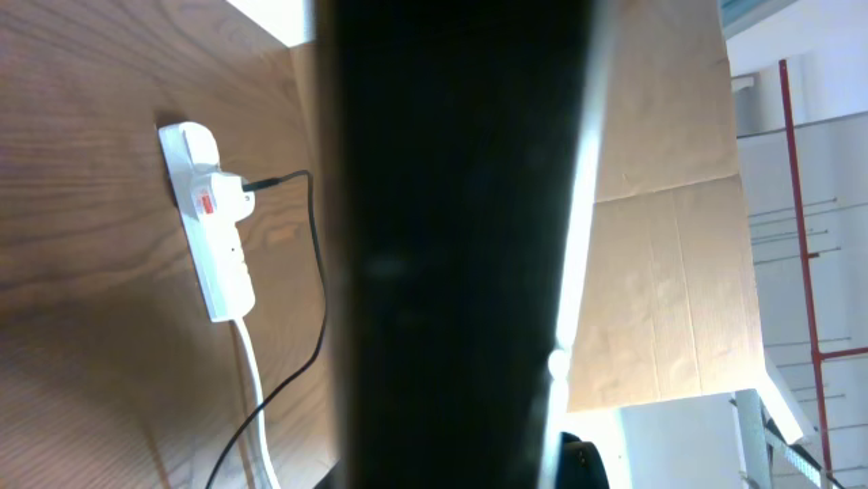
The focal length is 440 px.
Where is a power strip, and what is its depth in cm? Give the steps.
Location: (214, 203)
Opposite edges: (195, 123), (246, 314)
Size in the image = sqrt((246 - 195)**2 + (314 - 123)**2) = 198 px
True size ~ 20.4 cm
Distance = focal length * true size / size in the image = 440 * 20.4 / 198 = 45.3 cm
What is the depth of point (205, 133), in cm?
45.1
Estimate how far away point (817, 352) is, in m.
2.832
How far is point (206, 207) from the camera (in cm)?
41.8
